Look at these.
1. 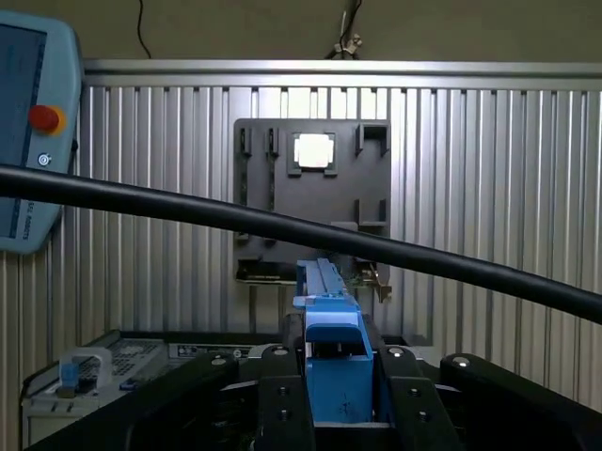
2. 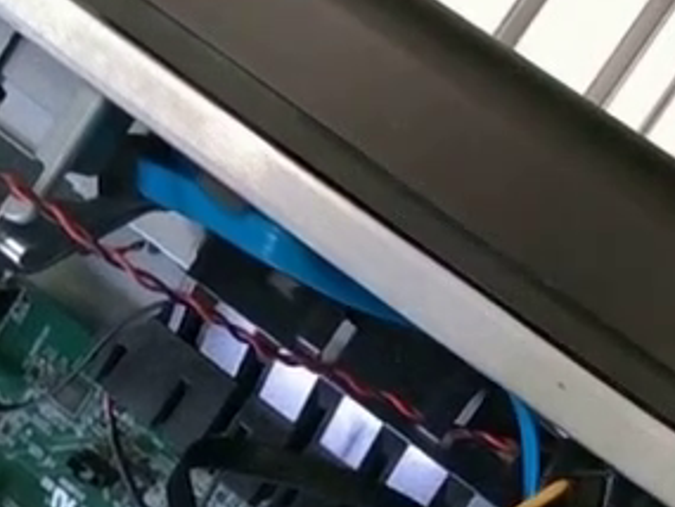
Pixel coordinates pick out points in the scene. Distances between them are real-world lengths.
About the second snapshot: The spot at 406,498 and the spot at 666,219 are 12 cm apart.
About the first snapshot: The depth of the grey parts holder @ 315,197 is 49 cm.
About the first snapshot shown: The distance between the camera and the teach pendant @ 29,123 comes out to 45 cm.
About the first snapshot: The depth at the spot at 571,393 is 50 cm.
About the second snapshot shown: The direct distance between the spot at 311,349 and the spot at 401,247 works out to 7 cm.
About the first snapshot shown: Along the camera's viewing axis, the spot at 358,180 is 48 cm out.
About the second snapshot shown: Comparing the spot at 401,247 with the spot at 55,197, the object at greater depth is the spot at 55,197.
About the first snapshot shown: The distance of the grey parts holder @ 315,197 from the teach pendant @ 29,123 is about 37 cm.
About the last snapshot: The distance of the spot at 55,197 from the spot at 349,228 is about 7 cm.
